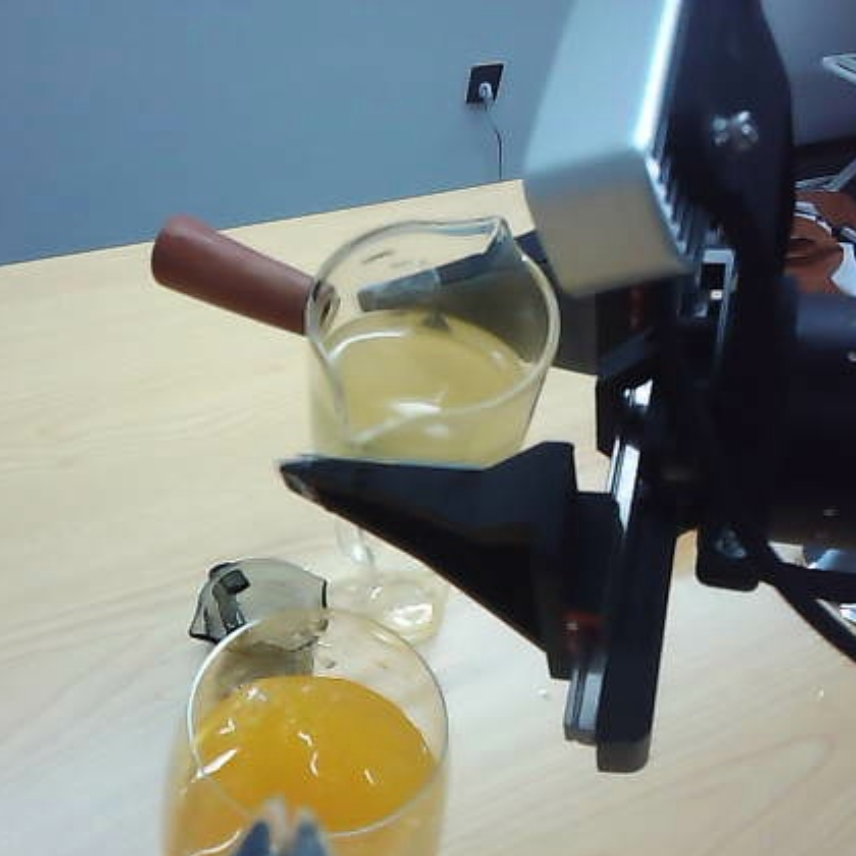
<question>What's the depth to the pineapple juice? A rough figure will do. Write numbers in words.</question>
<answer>Twenty-two centimetres.</answer>
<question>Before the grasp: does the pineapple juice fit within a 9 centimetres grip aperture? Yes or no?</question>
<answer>Yes.</answer>
